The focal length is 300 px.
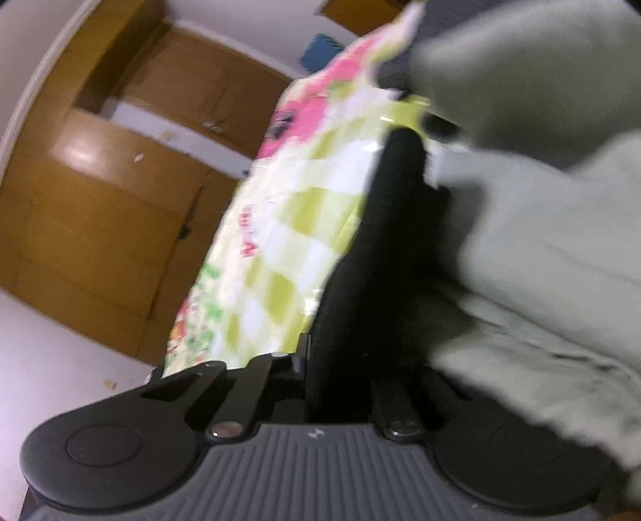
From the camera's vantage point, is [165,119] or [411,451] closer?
[411,451]

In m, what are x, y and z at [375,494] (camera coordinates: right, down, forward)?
(0.010, 0.039, 0.038)

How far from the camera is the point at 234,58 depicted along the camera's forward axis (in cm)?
230.3

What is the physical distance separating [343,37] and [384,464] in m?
2.38

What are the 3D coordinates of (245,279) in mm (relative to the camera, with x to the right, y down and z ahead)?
(-118, 31, 466)

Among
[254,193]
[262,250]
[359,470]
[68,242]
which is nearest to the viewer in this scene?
[359,470]

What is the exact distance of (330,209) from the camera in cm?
27.8

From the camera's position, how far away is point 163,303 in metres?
2.15

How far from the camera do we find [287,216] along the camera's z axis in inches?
15.32

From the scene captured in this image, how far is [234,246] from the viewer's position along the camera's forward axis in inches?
25.87

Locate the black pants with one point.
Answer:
(368,280)

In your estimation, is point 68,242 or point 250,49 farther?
point 250,49

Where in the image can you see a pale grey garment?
(542, 239)

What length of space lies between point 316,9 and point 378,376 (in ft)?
7.36

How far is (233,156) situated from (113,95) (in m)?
1.43

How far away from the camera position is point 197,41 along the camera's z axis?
6.991ft

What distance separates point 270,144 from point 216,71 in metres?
2.13

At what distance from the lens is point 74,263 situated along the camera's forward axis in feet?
5.94

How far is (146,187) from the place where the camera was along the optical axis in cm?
190.2
